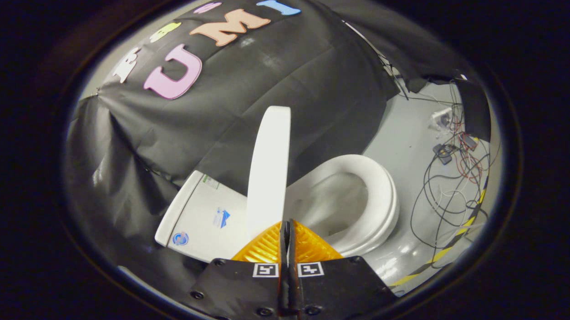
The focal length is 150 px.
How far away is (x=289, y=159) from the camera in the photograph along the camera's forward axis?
73.9cm

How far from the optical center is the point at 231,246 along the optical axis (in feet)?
1.098

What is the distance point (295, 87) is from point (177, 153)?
2.173 ft

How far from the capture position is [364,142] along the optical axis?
2.590ft

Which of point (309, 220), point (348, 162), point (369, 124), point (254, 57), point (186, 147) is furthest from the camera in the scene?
point (369, 124)

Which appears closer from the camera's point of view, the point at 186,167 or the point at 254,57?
the point at 254,57

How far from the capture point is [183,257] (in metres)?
0.314

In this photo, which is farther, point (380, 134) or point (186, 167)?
point (380, 134)

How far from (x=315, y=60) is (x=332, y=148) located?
534 mm

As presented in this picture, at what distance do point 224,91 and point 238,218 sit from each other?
575mm

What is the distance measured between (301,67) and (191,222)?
784 millimetres

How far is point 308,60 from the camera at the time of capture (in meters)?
0.535

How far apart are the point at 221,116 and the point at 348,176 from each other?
1.838 feet

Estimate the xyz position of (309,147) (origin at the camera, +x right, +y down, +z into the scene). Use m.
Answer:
(0.123, -0.069, 0.733)

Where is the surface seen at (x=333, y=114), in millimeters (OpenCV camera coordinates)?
(237, -259, 680)

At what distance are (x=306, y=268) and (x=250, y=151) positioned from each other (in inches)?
25.77

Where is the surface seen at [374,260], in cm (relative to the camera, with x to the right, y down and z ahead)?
(32.5, 42.2, 34.6)

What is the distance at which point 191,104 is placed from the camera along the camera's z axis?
20.80 inches

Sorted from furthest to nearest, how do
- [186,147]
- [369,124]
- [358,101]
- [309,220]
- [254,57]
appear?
[369,124] > [358,101] > [186,147] > [254,57] > [309,220]

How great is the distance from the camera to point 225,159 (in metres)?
0.671

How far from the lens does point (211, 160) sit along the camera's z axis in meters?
0.658

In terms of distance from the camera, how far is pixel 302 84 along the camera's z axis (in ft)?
1.930

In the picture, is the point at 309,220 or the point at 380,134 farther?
the point at 380,134
